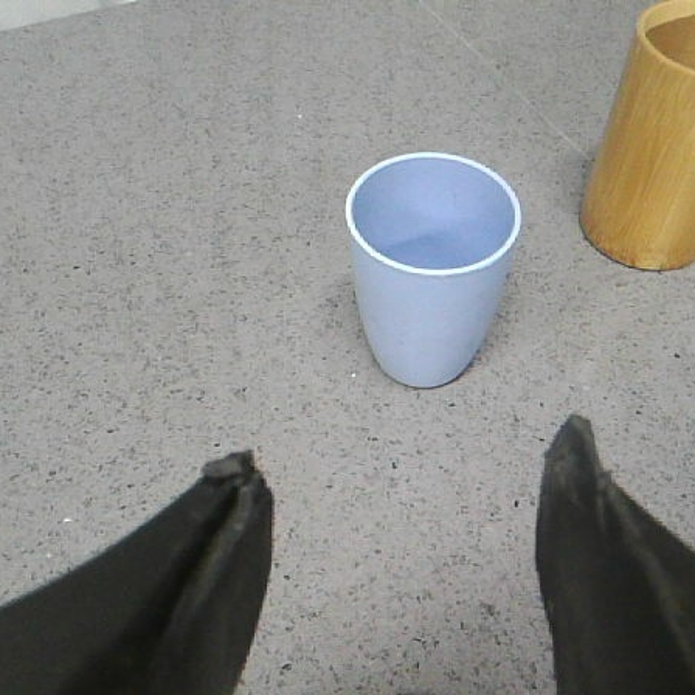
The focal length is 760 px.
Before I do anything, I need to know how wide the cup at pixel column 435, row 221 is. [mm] 71
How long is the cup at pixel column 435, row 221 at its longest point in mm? 115
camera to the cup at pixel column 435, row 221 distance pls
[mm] 385
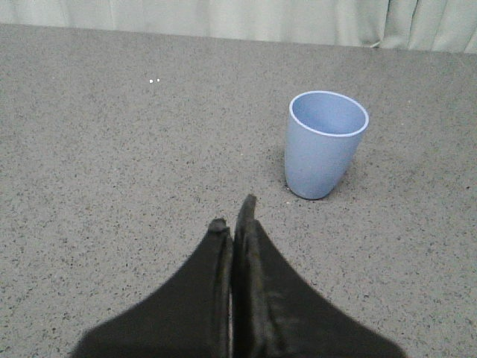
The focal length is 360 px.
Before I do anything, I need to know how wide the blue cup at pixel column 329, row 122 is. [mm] 69
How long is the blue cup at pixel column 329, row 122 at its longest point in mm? 117
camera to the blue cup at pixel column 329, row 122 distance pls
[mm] 412
